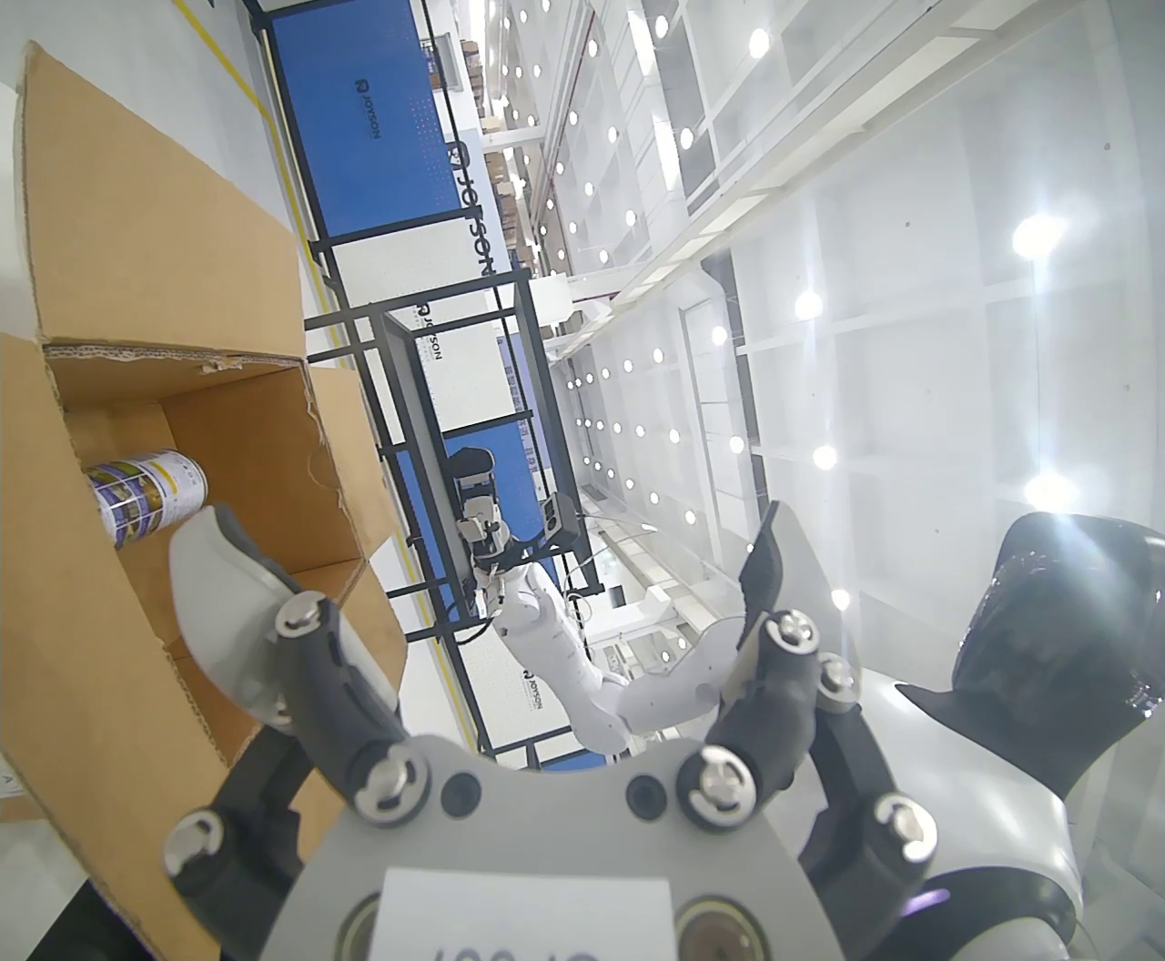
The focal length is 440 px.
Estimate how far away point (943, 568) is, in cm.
383.0
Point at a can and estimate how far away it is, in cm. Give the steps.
Location: (146, 496)
Edge pixels: (135, 457), (166, 527)
Span in pixels = √((166 − 135)² + (527 − 457)²) = 77 px
Actual span ≈ 5.8 cm
Depth = focal length × actual span ÷ span in pixels = 440 × 5.8 ÷ 77 = 33.1 cm
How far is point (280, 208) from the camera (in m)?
2.421
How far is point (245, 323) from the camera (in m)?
0.327
